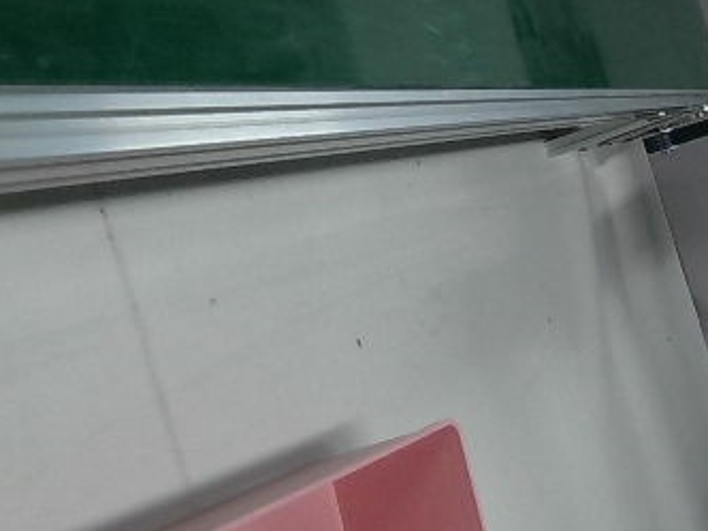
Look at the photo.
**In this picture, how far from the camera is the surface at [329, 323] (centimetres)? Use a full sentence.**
The distance between the lens and the surface at [329, 323] is 73.3 cm.

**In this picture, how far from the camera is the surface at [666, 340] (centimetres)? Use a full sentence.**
The distance between the lens and the surface at [666, 340] is 142.2 cm.

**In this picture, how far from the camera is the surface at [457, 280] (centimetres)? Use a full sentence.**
The distance between the lens and the surface at [457, 280] is 91.7 cm.

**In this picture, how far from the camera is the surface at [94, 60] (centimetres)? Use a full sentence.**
The distance between the lens and the surface at [94, 60] is 30.6 cm.

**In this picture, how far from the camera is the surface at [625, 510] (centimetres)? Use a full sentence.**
The distance between the lens and the surface at [625, 510] is 111.7 cm.

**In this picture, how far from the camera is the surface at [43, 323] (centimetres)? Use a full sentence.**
The distance between the lens and the surface at [43, 323] is 53.0 cm.

